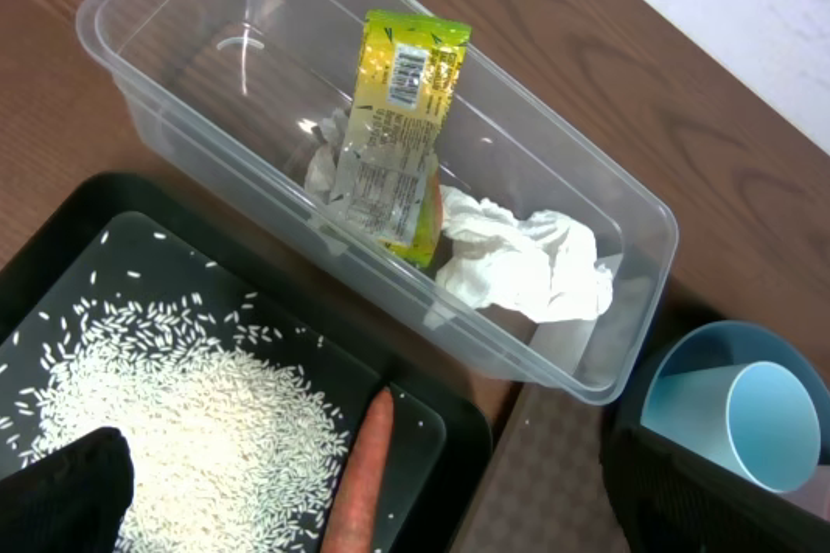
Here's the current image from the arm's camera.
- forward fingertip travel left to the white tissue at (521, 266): 20.6 cm.
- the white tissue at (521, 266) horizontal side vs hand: Right.
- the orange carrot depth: 28.4 cm.
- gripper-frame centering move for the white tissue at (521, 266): Right by 9.5 cm, down by 5.8 cm.
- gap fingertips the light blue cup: 29.7 cm.
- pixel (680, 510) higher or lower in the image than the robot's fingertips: Lower.
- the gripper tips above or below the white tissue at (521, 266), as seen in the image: Below.
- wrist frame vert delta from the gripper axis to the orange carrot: Down by 16.9 cm.
